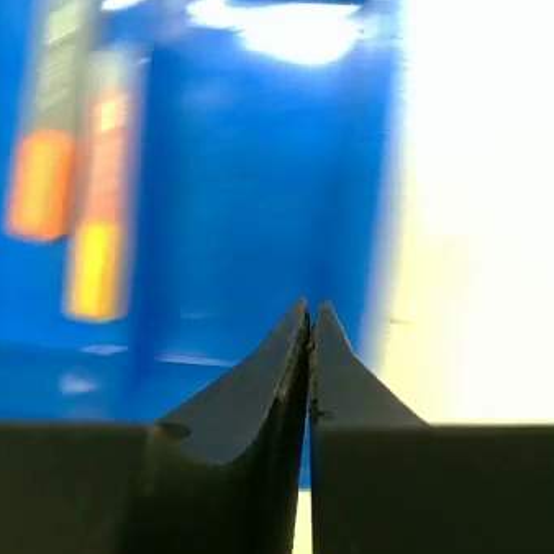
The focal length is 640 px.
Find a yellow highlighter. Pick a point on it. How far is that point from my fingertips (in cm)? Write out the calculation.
Where the fingertips would meet: at (310, 315), depth ~ 14.9 cm
Yellow highlighter: at (95, 292), depth ~ 27.7 cm
Forward = object depth - fingertip depth = 27.7 - 14.9 = 12.8 cm
Right of the fingertips ~ -9.8 cm
Down from the fingertips ~ 0.4 cm
Straight-line distance = sqrt(forward**2 + right**2 + down**2) = sqrt(12.8**2 + (-9.8)**2 + 0.4**2) = 16.1 cm
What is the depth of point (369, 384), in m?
0.10
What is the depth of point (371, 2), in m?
0.27
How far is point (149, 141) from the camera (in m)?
0.28
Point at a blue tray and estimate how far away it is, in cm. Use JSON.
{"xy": [274, 54], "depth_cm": 27.7}
